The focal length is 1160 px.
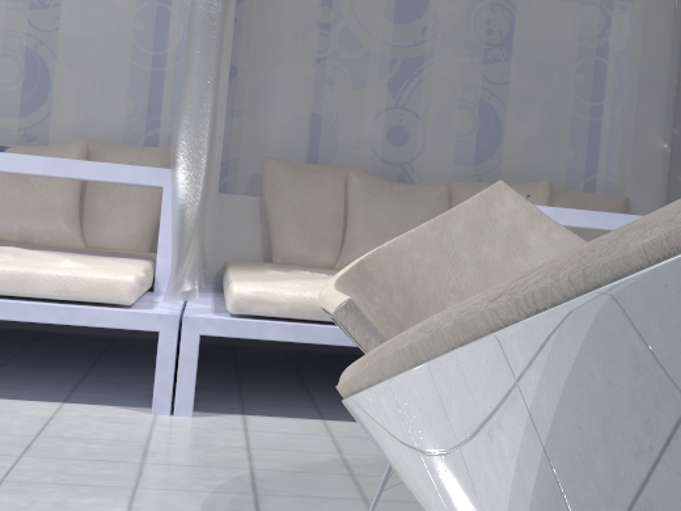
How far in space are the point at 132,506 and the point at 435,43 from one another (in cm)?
381

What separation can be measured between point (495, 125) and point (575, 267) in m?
5.14

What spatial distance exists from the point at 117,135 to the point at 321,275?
189 cm

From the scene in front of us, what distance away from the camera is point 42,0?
555 cm

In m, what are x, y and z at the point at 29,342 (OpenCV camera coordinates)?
(-1.29, 0.36, 4.93)

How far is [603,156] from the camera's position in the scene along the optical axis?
5873 mm

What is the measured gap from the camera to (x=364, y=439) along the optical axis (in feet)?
11.0

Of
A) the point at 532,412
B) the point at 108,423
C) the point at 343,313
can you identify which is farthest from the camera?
the point at 108,423

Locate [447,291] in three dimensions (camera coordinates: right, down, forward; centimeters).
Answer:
(26, 9, 279)

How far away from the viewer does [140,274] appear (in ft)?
12.0

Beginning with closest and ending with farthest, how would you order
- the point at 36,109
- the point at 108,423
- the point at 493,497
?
1. the point at 493,497
2. the point at 108,423
3. the point at 36,109

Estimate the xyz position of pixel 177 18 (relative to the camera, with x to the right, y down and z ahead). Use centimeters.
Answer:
(-78, -114, 562)

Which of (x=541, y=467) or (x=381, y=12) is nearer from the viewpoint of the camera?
(x=541, y=467)

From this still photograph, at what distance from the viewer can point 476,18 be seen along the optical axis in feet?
19.0

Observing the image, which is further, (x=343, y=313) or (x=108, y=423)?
(x=108, y=423)

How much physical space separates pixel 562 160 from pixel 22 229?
8.63ft

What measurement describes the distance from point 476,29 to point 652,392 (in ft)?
17.0

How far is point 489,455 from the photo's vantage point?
86 cm

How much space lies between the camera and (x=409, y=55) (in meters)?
5.75

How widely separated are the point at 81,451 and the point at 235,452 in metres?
0.38

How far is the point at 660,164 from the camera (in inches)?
224

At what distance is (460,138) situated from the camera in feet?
19.0

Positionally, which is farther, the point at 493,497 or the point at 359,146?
the point at 359,146
